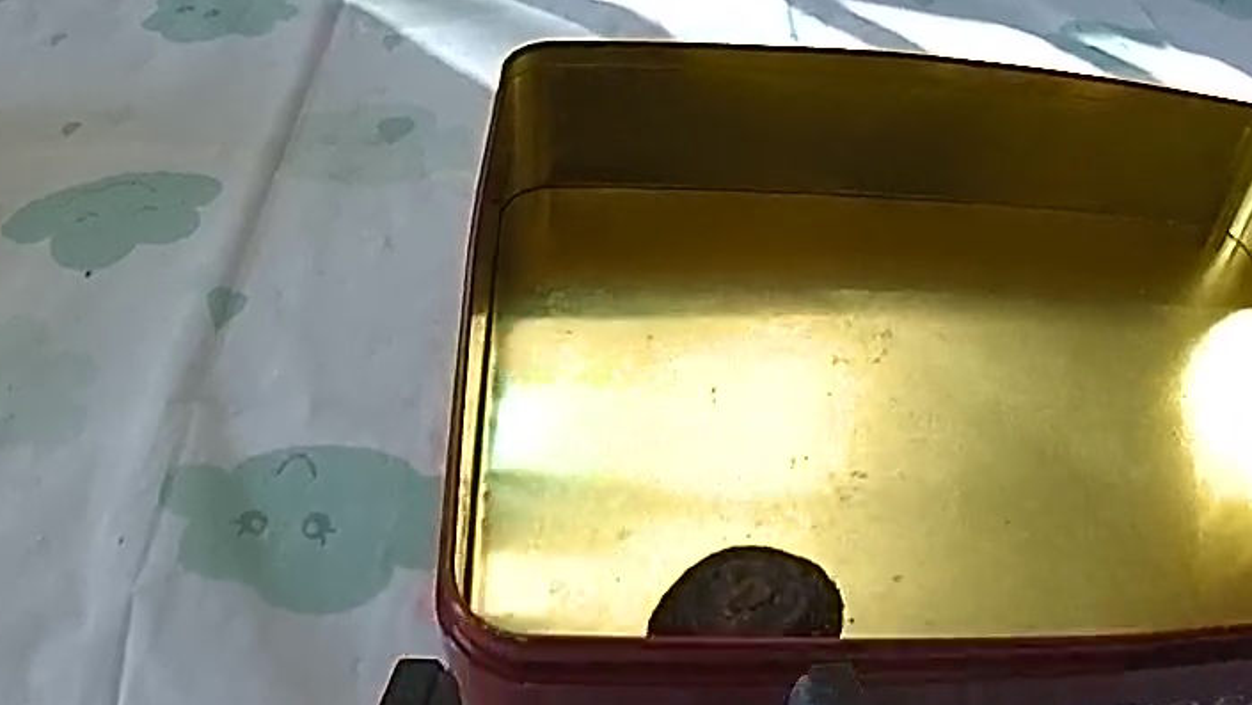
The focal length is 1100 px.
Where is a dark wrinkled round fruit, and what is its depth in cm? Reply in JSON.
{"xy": [736, 595], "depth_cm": 19.8}
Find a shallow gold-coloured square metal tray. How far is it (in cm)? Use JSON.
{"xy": [1041, 354], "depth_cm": 27.5}
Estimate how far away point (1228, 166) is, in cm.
29.4
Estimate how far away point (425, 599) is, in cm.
22.0
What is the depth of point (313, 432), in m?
0.25
